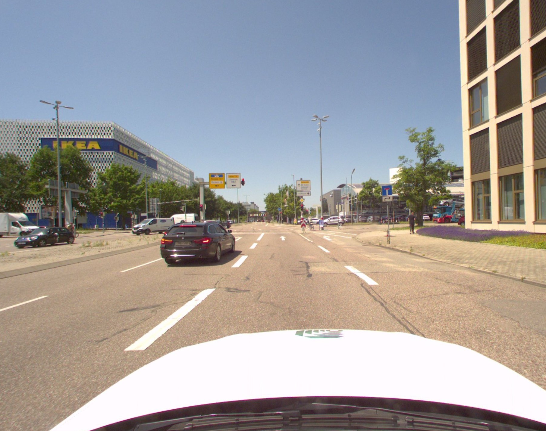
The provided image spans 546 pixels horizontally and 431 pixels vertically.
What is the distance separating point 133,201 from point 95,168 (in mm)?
24090

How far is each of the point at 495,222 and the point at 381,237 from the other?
7.66m

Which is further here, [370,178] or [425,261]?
[370,178]

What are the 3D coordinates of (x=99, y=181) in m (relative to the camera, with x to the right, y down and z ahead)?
(-37.37, -7.41, 71.21)

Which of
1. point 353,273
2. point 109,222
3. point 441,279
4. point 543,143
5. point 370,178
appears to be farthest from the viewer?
point 109,222

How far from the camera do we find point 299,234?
27.6 meters

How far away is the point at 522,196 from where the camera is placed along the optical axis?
16215mm

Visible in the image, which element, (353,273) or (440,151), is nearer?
(353,273)

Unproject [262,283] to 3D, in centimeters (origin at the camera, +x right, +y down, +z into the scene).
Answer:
(-18, 163, 716)

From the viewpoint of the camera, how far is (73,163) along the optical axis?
241 feet

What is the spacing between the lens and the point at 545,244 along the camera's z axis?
10.4 m

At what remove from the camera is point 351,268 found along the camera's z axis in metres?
8.65

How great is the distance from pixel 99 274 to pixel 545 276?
12.5 meters

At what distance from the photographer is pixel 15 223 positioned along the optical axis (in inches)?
1677

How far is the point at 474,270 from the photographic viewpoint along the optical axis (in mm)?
8012

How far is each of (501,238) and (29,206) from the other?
345ft

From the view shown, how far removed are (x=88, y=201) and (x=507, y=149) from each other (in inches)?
3078

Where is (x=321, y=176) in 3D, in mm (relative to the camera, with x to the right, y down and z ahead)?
(6477, -4958, 36759)

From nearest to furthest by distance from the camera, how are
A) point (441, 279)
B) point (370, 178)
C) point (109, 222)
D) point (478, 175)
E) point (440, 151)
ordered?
point (441, 279) → point (478, 175) → point (440, 151) → point (370, 178) → point (109, 222)

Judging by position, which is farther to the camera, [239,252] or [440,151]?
[440,151]

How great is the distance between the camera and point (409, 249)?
41.6ft

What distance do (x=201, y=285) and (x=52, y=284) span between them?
13.8 ft

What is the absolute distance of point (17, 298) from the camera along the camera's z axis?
719cm
